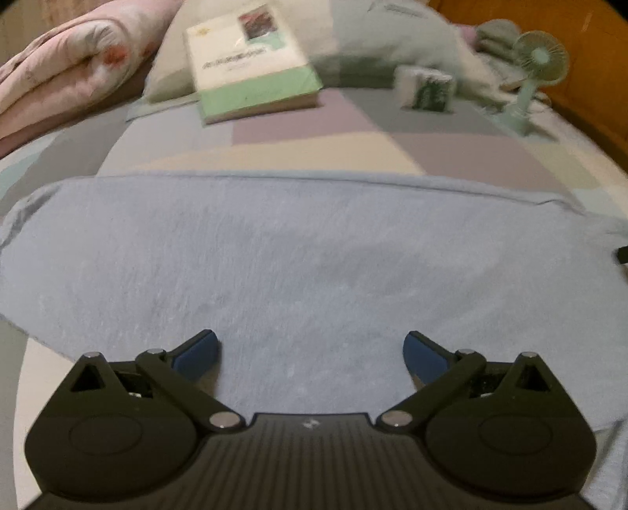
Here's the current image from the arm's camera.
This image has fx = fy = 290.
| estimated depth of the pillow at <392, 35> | 15 inches. |
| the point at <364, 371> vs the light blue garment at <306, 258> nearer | The point at <364, 371>. |
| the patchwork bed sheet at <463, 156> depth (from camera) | 11 inches. |
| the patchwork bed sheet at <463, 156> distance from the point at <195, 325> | 12 inches. |
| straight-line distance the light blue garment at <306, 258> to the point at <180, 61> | 17 inches. |
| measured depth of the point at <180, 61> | 14 inches. |
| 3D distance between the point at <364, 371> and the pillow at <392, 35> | 20 inches. |
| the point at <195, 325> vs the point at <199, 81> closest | The point at <195, 325>. |
